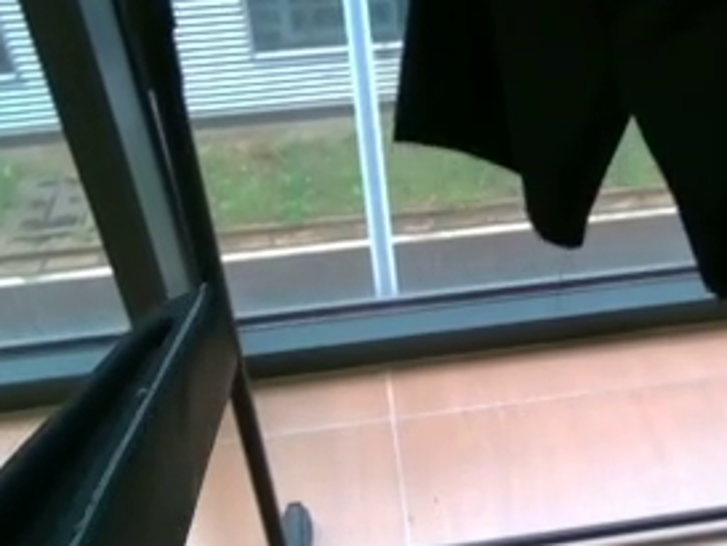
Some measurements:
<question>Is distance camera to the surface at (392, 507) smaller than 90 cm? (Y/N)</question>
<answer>N</answer>
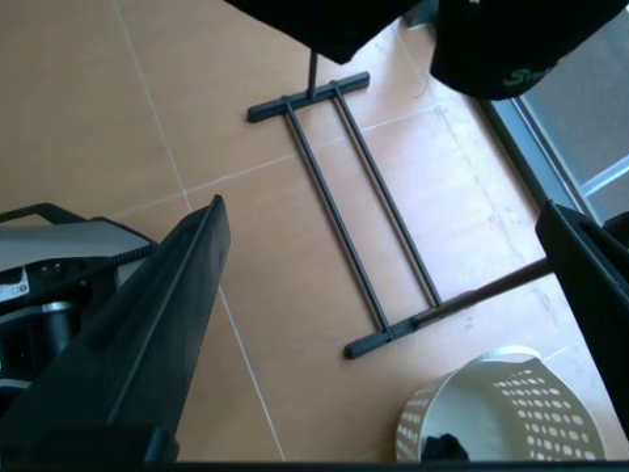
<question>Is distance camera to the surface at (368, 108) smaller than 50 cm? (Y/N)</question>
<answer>N</answer>
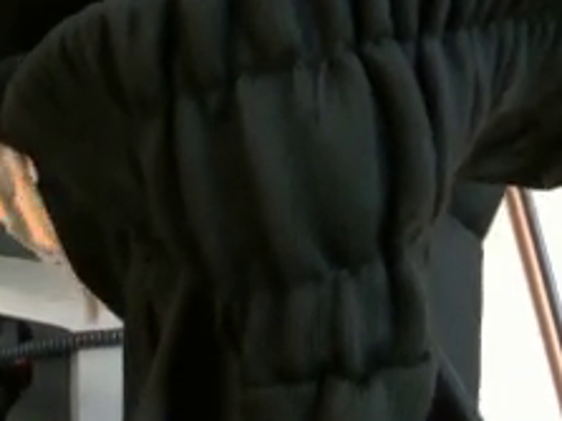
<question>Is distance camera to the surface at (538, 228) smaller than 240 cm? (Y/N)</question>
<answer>Y</answer>
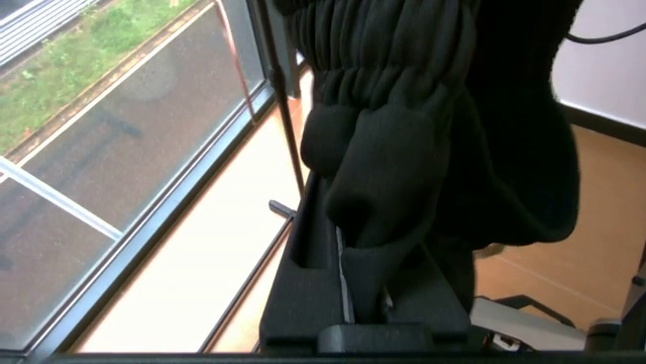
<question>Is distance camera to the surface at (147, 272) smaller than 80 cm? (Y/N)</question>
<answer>N</answer>
